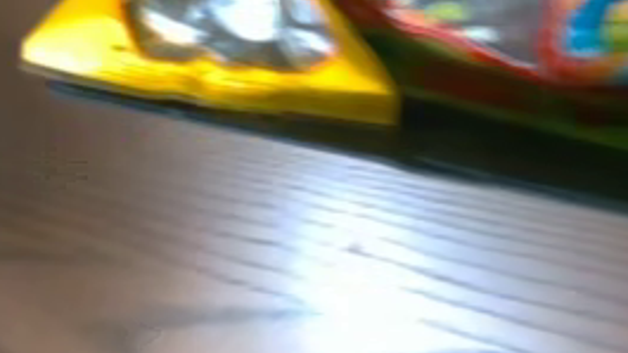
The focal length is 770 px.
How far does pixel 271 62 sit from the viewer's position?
219mm

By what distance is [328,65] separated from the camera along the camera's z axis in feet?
0.72

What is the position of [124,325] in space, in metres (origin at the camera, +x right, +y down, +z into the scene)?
(-0.088, 0.069, 0.358)

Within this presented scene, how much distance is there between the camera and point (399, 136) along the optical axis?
8.78 inches

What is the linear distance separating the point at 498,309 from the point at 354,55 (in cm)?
13.1

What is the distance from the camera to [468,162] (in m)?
0.21

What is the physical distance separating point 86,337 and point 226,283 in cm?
8.3

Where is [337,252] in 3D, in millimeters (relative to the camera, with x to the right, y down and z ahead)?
(9, 30, 314)

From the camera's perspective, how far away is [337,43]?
218mm

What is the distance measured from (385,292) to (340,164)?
0.180 ft

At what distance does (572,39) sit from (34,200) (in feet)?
0.81

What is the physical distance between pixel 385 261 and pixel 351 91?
0.343ft

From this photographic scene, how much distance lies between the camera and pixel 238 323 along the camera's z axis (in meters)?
0.34

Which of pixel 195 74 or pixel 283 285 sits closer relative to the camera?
pixel 195 74

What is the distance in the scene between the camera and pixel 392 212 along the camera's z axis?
303 millimetres

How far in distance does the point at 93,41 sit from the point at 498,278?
0.569 ft

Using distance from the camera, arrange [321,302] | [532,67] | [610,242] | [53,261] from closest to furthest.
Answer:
1. [532,67]
2. [610,242]
3. [321,302]
4. [53,261]

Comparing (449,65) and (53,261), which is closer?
(449,65)

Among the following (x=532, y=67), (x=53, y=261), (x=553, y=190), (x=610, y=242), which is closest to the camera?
(x=553, y=190)

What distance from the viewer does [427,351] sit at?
0.32 meters

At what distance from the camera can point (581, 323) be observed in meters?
0.29

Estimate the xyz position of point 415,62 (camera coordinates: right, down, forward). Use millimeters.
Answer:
(31, -35, 238)
